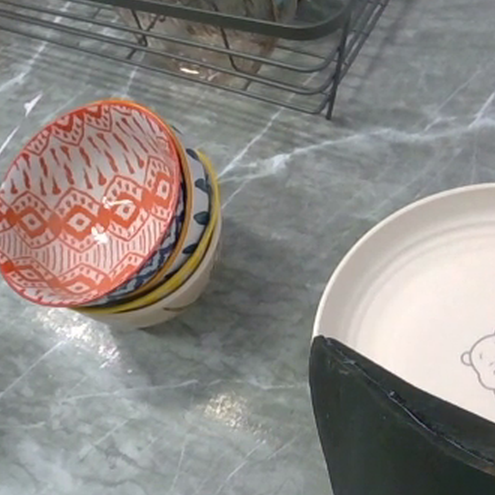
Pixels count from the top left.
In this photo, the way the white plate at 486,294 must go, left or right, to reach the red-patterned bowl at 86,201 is left.
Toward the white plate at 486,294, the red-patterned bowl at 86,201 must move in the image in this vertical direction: down.
